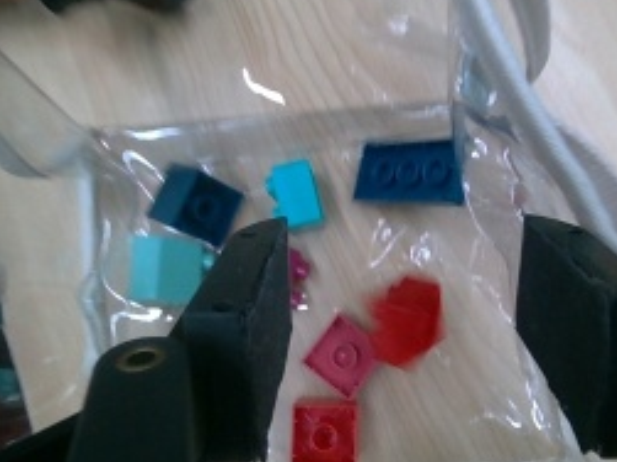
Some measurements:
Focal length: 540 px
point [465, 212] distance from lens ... 11.1 inches
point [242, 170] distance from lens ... 11.7 inches
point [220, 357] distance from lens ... 2.9 inches
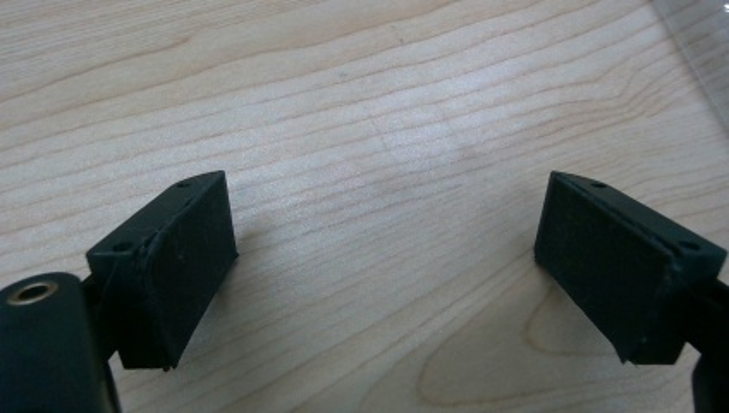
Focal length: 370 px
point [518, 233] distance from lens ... 4.0 inches
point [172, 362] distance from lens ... 2.5 inches
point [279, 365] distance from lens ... 3.5 inches
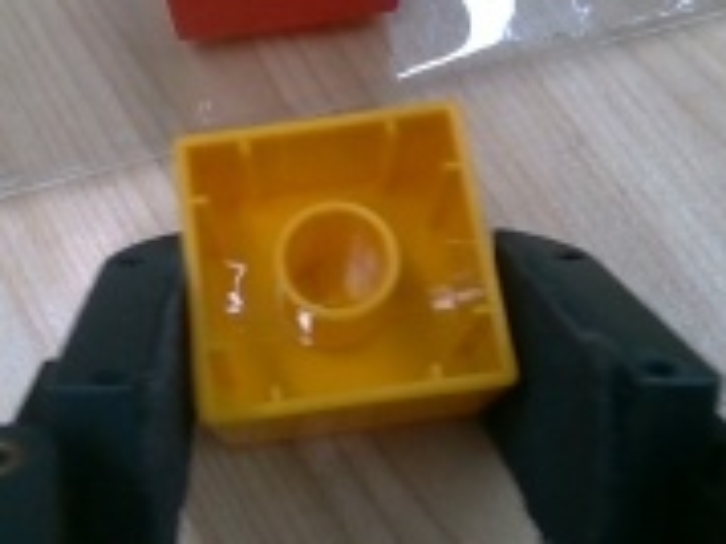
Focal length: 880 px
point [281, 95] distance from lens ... 4.8 inches
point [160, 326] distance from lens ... 3.0 inches
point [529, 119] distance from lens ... 4.8 inches
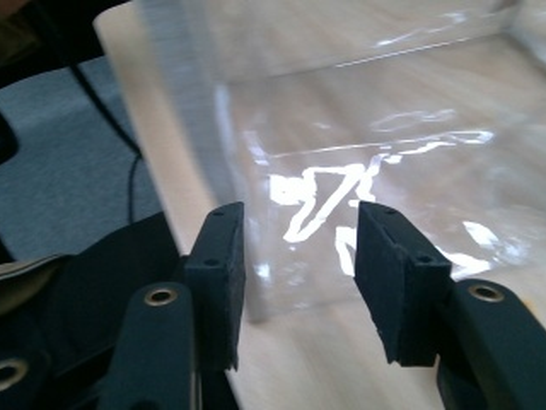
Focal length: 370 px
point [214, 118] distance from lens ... 11.2 inches
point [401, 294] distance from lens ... 2.9 inches
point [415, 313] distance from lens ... 2.9 inches
